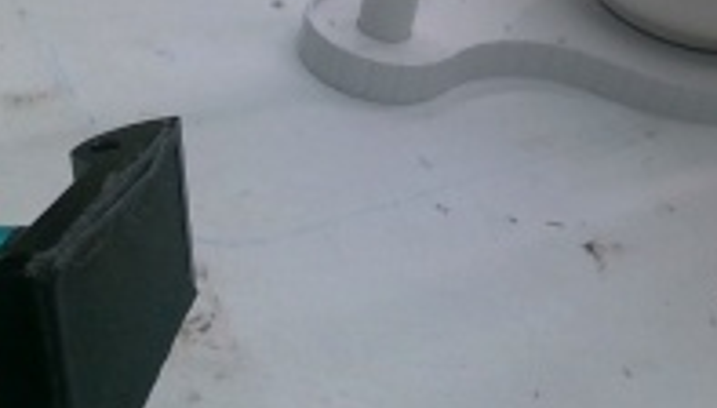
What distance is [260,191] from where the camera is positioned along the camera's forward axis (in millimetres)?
232

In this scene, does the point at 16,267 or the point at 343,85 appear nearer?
the point at 16,267

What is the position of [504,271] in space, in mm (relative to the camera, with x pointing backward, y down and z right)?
(-225, 19, 42)

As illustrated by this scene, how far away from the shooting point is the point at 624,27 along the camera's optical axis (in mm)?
322

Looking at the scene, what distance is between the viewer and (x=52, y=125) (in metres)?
0.237

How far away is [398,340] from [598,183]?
0.337 feet

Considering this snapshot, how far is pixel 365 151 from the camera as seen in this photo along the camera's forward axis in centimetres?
25.4

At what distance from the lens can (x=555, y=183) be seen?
0.259m

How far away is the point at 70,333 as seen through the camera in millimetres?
73

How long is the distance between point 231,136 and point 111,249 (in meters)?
0.170

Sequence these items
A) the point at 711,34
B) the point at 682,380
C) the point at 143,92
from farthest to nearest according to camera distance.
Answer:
the point at 711,34 > the point at 143,92 > the point at 682,380

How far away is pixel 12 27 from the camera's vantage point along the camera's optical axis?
27.1 cm

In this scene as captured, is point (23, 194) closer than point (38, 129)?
Yes

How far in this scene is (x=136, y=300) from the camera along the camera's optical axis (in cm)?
8.7

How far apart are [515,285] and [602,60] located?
0.395 feet

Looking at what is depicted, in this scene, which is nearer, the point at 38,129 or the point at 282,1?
the point at 38,129

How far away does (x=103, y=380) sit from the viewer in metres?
0.080

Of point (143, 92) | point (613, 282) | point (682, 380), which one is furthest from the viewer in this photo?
point (143, 92)

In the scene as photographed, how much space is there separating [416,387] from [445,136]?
10.3 centimetres

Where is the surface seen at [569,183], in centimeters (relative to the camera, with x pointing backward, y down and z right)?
(-26.0, -0.7, 7.0)

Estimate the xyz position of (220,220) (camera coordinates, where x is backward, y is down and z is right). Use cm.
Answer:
(-22.1, 0.4, -3.8)

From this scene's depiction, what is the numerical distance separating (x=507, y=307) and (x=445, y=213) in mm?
38

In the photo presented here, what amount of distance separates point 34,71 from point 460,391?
0.168m
